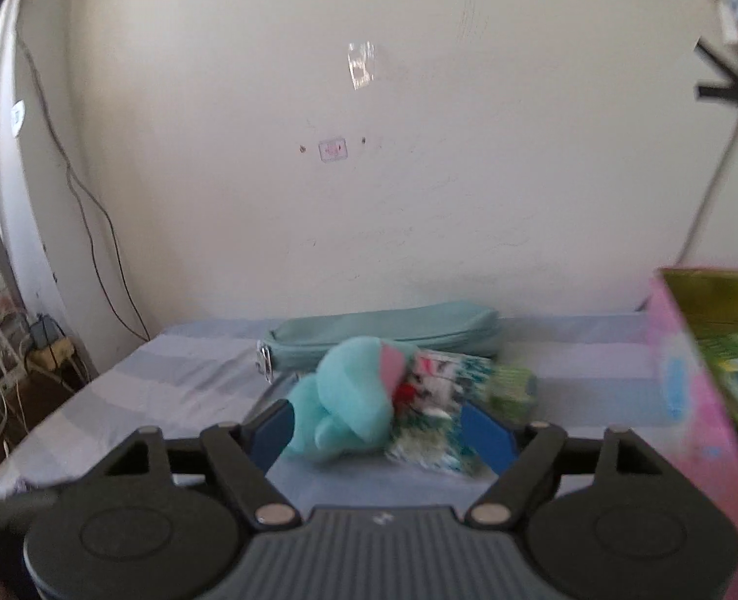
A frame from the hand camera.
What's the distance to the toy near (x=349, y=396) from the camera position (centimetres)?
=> 20.7cm
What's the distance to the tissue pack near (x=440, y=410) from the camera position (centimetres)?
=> 21.8cm
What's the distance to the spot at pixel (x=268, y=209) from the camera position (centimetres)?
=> 46.3cm
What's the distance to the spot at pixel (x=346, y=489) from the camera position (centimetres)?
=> 22.3cm
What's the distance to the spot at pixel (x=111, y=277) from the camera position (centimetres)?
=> 62.6cm
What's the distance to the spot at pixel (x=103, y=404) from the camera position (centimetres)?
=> 39.3cm
